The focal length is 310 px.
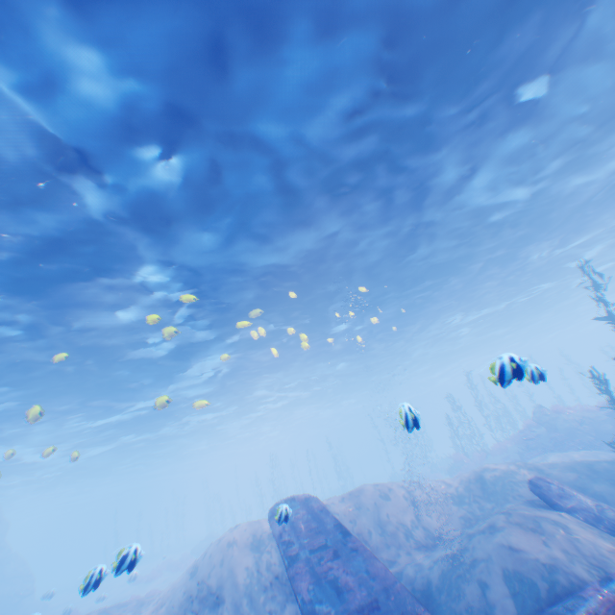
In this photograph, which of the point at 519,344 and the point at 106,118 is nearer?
the point at 106,118

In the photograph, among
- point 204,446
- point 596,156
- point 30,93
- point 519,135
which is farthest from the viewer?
point 204,446

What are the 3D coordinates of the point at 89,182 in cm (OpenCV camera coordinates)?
(-583, -336, 824)

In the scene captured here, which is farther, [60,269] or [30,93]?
[60,269]

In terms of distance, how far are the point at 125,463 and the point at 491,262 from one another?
53031 mm

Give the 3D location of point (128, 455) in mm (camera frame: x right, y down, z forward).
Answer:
(-23914, 19810, 41031)

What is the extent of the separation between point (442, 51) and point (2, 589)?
49.9m

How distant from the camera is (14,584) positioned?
29031 millimetres

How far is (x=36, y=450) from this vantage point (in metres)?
27.2

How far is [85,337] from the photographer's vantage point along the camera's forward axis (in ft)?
47.4

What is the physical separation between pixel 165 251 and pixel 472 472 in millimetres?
14516

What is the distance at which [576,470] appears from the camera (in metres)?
10.6

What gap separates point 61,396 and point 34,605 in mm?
27179

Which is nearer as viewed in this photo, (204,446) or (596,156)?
(596,156)

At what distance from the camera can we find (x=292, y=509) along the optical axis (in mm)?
9852

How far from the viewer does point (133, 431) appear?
31297 mm

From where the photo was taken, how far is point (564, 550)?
258 inches

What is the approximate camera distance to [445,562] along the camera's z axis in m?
7.68

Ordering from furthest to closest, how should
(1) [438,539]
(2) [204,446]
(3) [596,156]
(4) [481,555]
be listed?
(2) [204,446], (3) [596,156], (1) [438,539], (4) [481,555]

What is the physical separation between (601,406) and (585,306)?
29620mm

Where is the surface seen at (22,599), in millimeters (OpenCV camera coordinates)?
(-25958, 26571, 28016)

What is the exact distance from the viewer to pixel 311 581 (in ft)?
25.1

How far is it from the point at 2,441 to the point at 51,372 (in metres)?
13.2
